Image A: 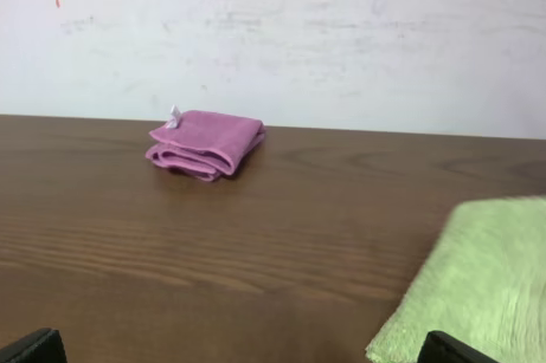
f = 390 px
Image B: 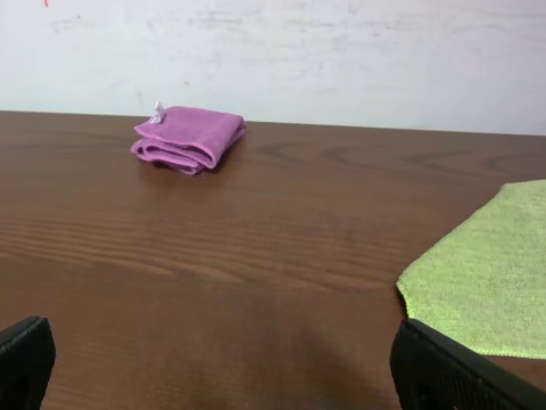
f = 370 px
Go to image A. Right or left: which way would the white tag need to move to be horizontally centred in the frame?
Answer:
right
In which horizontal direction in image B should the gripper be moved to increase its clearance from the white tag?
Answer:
right
